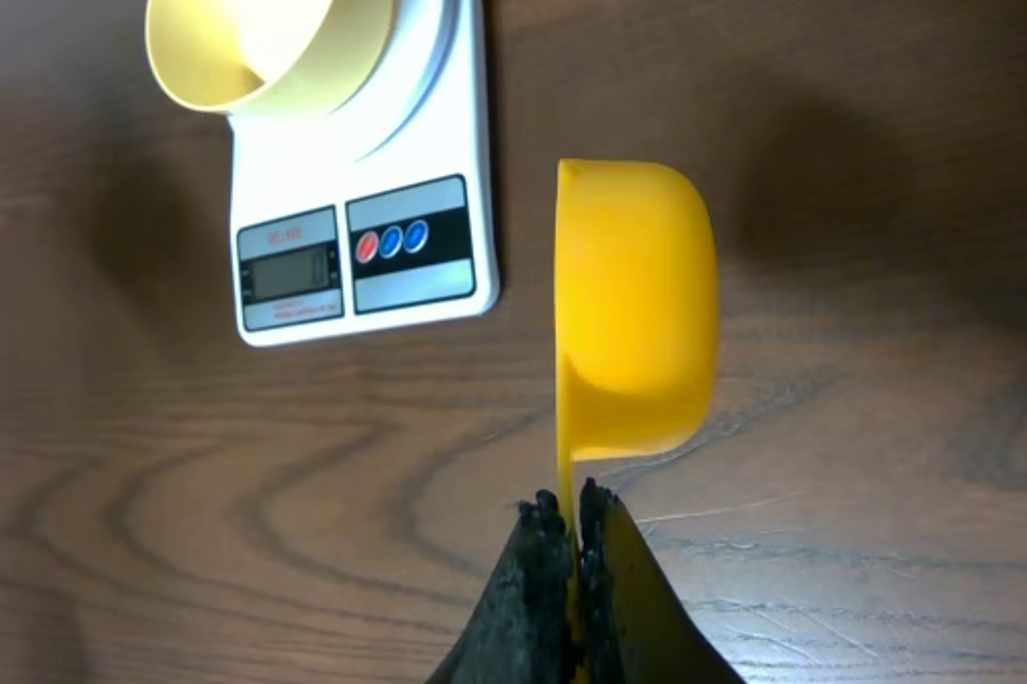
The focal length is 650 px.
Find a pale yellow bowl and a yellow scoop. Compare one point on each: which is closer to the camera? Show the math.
Pale yellow bowl: pixel (265, 33), depth ≈ 31.6 cm
Yellow scoop: pixel (634, 267), depth ≈ 10.1 cm
Depths: 10.1 < 31.6
Closer to the camera: yellow scoop
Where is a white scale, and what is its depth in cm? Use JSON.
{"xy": [364, 233], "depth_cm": 30.6}
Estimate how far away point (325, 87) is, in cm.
27.7
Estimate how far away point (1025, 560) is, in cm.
20.3
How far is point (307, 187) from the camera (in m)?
0.321
